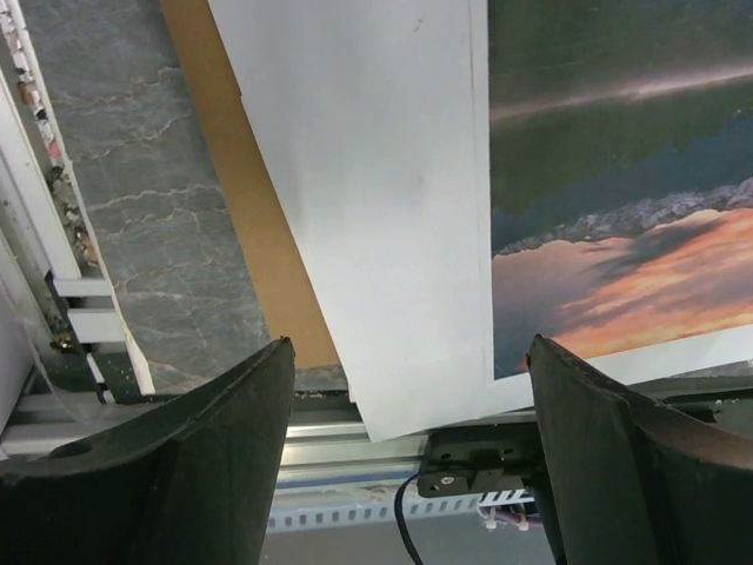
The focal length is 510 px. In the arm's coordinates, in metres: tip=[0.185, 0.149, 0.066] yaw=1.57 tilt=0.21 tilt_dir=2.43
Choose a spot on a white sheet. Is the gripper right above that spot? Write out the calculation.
White sheet: at (384, 212)
Where the gripper would land: (392, 232)
Offset right in the picture ≈ -0.003 m
Offset up in the picture ≈ 0.010 m
Picture right, in the arm's axes = (cos(yaw), sin(yaw)) = (cos(1.57), sin(1.57)) = (0.001, 1.000)
Picture up, in the arm's axes = (-sin(yaw), cos(yaw)) = (-1.000, 0.001)
Move = offset right × picture right + offset up × picture up = -0.003 × (0.001, 1.000) + 0.010 × (-1.000, 0.001) = (-0.010, -0.003) m
Target = tip + move = (0.185, 0.149) + (-0.010, -0.003) = (0.175, 0.146) m
Distance to move = √((-0.010)² + (-0.003)²) = 0.010 m
Lined up (within 0.02 m)? 0.010 < 0.02, so yes
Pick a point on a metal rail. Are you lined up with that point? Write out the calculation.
Metal rail: at (66, 294)
Where the gripper would land: (392, 232)
Offset right in the picture ≈ -0.138 m
Offset up in the picture ≈ -0.032 m
Picture right, in the arm's axes = (cos(yaw), sin(yaw)) = (cos(1.57), sin(1.57)) = (0.001, 1.000)
Picture up, in the arm's axes = (-sin(yaw), cos(yaw)) = (-1.000, 0.001)
Move = offset right × picture right + offset up × picture up = -0.138 × (0.001, 1.000) + (-0.032) × (-1.000, 0.001) = (0.032, -0.138) m
Target = tip + move = (0.185, 0.149) + (0.032, -0.138) = (0.217, 0.011) m
Distance to move = √(0.032² + (-0.138)²) = 0.142 m
Lined up (within 0.02 m)? 0.142 ≥ 0.02, so no
